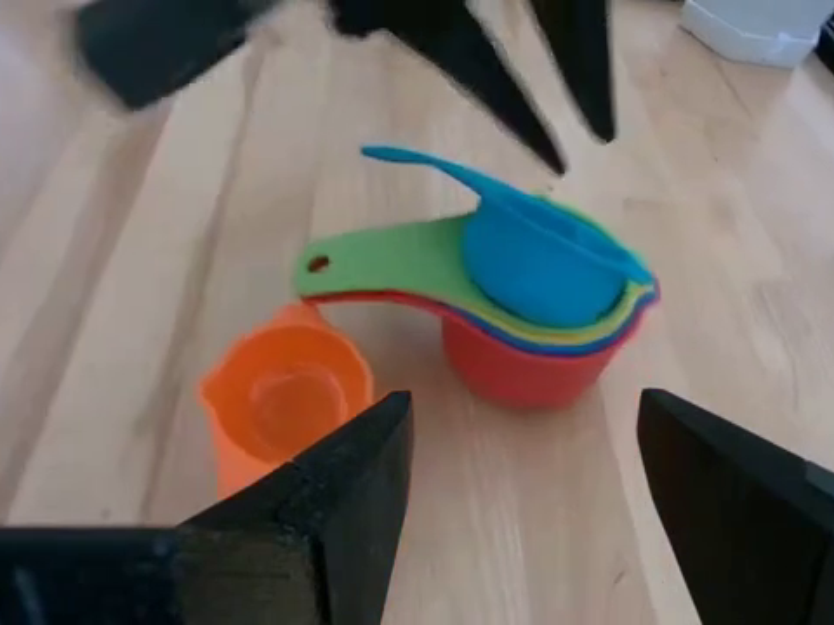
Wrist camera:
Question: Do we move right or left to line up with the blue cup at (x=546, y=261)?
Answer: Right, judging by the image.

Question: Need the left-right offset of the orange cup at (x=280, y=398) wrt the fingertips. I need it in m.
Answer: 0.089 m to the left, roughly.

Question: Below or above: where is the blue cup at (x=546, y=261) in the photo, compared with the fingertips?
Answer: In the photo, the blue cup at (x=546, y=261) is above the fingertips.

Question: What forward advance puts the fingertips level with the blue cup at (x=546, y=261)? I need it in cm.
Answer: About 10.2 cm along the axis.

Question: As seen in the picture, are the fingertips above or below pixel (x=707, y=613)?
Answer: In the picture, the fingertips are above pixel (x=707, y=613).

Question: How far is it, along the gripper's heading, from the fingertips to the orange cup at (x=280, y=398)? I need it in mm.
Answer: 108 mm or so.

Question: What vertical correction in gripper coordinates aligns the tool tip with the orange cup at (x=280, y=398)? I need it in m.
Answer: You'd move 0.057 m down.

